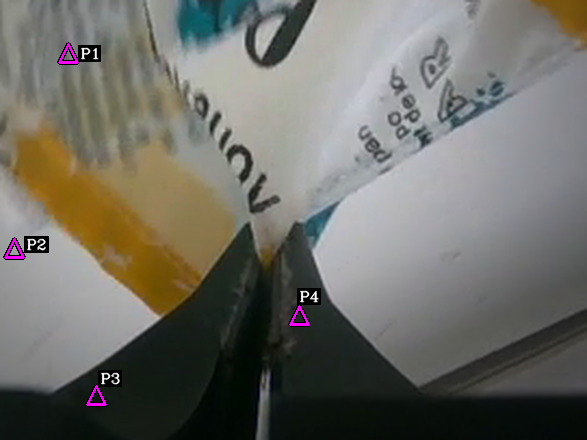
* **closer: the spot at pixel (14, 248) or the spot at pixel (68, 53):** The spot at pixel (68, 53)
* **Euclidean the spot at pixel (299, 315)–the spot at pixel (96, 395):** 0.031 meters
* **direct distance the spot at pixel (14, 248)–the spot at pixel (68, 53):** 0.077 meters
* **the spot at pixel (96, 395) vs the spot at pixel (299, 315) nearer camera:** The spot at pixel (96, 395)
